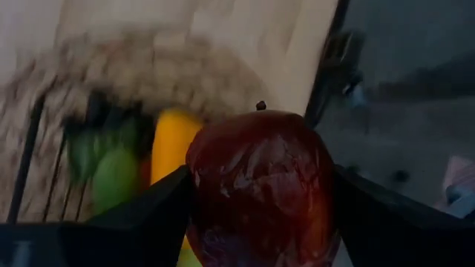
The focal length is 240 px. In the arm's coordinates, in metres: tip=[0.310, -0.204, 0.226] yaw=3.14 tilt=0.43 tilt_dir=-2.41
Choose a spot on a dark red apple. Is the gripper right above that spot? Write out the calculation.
Dark red apple: at (260, 186)
Spot straight below the gripper: (261, 177)
Gap right in the picture ≈ -0.010 m
Gap up in the picture ≈ 0.002 m
Picture right, in the arm's axes = (cos(yaw), sin(yaw)) = (cos(3.14), sin(3.14)) = (-1.000, 0.002)
Picture up, in the arm's axes = (-sin(yaw), cos(yaw)) = (-0.002, -1.000)
Move = gap right × picture right + gap up × picture up = -0.010 × (-1.000, 0.002) + 0.002 × (-0.002, -1.000) = (0.010, -0.002) m
Goal = tip + move = (0.310, -0.204) + (0.010, -0.002) = (0.320, -0.206) m
Distance to move = √(0.010² + (-0.002)²) = 0.010 m
Lined up (within 0.02 m)? 0.010 < 0.02, so yes
